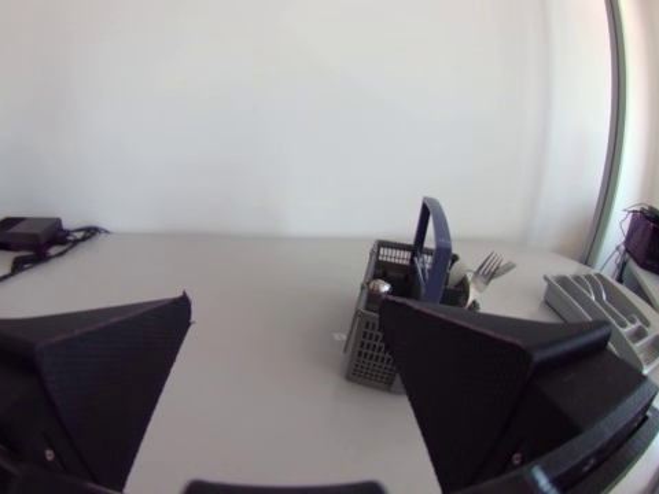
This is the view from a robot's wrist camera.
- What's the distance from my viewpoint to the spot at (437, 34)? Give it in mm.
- 650 mm or so.
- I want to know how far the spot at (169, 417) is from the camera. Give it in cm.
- Depth: 28.1 cm.
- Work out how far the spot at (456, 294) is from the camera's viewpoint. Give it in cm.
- Maybe 41.2 cm.
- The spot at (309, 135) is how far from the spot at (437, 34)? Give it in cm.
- Around 45.4 cm.
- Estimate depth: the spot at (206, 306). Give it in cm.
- 48.8 cm from the camera.
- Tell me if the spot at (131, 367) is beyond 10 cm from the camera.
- no
